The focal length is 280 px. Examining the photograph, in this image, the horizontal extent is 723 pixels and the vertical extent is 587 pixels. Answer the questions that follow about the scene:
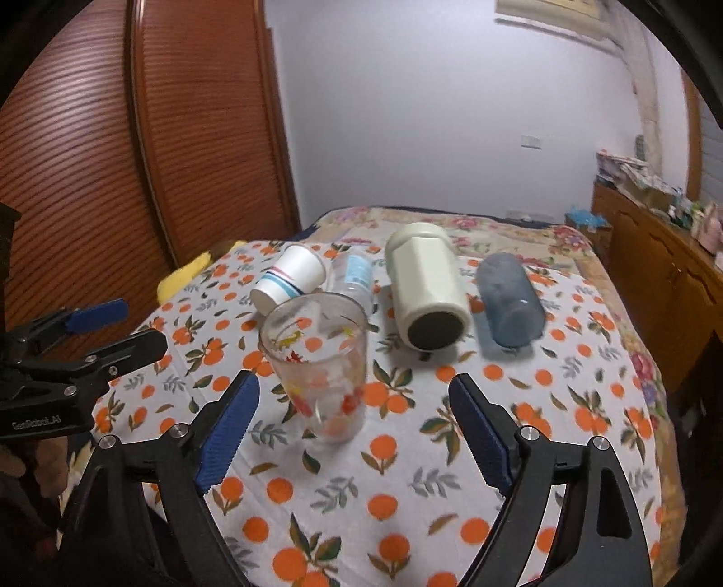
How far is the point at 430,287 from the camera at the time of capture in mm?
242

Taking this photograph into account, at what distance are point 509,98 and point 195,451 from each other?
7.450ft

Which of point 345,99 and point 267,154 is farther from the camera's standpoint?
point 345,99

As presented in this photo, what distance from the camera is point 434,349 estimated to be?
0.262 metres

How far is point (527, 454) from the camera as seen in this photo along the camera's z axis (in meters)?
0.061

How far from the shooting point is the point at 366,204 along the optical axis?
88.81 inches

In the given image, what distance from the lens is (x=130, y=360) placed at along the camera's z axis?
10.5cm

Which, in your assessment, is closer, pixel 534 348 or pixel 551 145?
pixel 534 348

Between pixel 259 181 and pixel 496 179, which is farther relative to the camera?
pixel 496 179

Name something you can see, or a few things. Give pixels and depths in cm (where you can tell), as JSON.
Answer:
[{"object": "printed glass", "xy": [321, 366]}, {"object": "bed", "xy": [565, 407], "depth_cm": 18.8}, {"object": "blue plastic cup", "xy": [511, 303], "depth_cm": 23.7}, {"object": "striped paper cup", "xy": [289, 280], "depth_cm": 31.6}, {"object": "blue label", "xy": [355, 276], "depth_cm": 30.1}, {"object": "cream flask", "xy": [425, 289], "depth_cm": 24.2}]

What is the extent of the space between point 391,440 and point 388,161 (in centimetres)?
214.9

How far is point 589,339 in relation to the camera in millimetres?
244

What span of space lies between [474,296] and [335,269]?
0.592ft

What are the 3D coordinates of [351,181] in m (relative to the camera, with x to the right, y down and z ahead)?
(-0.018, -0.980, 2.168)

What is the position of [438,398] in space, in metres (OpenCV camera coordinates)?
(0.074, 0.086, 0.225)

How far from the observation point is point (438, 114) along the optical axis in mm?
1626

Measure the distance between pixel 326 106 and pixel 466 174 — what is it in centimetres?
122.1

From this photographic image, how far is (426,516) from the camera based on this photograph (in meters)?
0.142
